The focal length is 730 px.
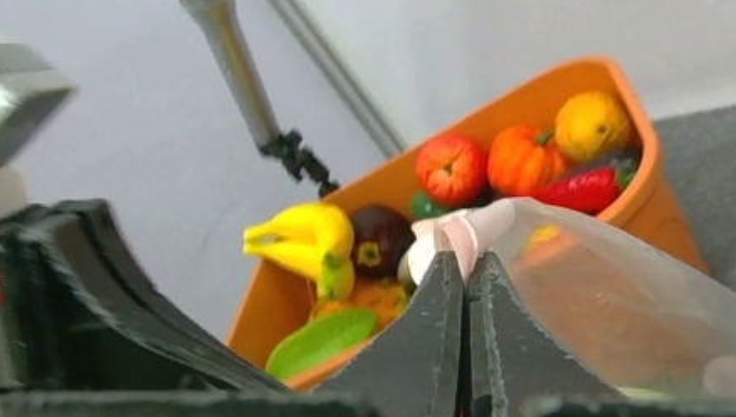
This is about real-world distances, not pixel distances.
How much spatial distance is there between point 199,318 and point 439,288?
880 mm

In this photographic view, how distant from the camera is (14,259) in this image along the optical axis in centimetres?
25.0

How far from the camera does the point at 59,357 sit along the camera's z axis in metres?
0.262

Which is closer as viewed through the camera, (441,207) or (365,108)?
(441,207)

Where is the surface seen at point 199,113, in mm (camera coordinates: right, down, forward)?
(-214, -124, 980)

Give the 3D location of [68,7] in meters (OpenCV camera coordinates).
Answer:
(-0.343, -0.234, 0.892)

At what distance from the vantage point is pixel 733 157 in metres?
0.644

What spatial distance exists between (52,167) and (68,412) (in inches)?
35.45

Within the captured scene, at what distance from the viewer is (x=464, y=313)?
110 mm

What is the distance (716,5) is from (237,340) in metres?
0.558

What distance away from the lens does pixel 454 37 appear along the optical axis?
93.5cm

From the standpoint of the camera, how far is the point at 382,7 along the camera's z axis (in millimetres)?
974

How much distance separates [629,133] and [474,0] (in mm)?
379

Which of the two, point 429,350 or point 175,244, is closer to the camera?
point 429,350

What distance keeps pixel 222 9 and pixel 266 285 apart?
253mm

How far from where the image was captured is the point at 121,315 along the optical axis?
26.2 centimetres

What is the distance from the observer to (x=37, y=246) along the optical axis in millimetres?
251

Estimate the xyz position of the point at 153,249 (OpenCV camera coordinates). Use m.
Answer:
(-0.255, 0.049, 0.933)

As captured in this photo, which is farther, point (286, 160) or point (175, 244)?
point (175, 244)

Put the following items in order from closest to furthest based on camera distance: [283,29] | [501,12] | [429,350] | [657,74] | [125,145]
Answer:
[429,350] → [657,74] → [501,12] → [125,145] → [283,29]

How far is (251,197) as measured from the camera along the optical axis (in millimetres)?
1015

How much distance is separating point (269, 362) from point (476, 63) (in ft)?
1.671

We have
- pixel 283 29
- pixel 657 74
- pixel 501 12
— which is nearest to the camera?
pixel 657 74
